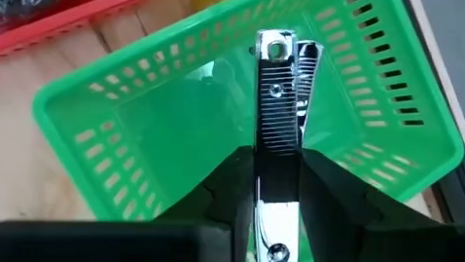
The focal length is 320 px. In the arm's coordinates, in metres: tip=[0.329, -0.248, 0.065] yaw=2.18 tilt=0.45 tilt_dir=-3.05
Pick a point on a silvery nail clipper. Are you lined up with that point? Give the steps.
Silvery nail clipper: at (276, 112)
Going straight down, the gripper lands at: (277, 156)
Gap right in the picture: about -0.005 m
Gap up in the picture: about 0.016 m
Picture right, in the arm's axes = (cos(yaw), sin(yaw)) = (cos(2.18), sin(2.18)) = (-0.572, 0.820)
Picture up, in the arm's axes = (-sin(yaw), cos(yaw)) = (-0.820, -0.572)
Move = gap right * picture right + gap up * picture up = -0.005 * (-0.572, 0.820) + 0.016 * (-0.820, -0.572) = (-0.010, -0.013) m
New position = tip + move = (0.329, -0.248) + (-0.010, -0.013) = (0.319, -0.261) m
Distance to move = sqrt((-0.010)^2 + (-0.013)^2) = 0.016 m
Lined up (within 0.02 m)? 0.016 < 0.02, so yes
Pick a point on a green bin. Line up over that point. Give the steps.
Green bin: at (168, 123)
Going straight down, the gripper lands at: (277, 156)
Gap right in the picture: about -0.038 m
Gap up in the picture: about 0.009 m
Picture right, in the arm's axes = (cos(yaw), sin(yaw)) = (cos(2.18), sin(2.18)) = (-0.572, 0.820)
Picture up, in the arm's axes = (-sin(yaw), cos(yaw)) = (-0.820, -0.572)
Move = gap right * picture right + gap up * picture up = -0.038 * (-0.572, 0.820) + 0.009 * (-0.820, -0.572) = (0.014, -0.036) m
New position = tip + move = (0.329, -0.248) + (0.014, -0.036) = (0.343, -0.284) m
Distance to move = sqrt(0.014^2 + (-0.036)^2) = 0.039 m
Lined up before moving (within 0.02 m)? 0.039 >= 0.02, so no
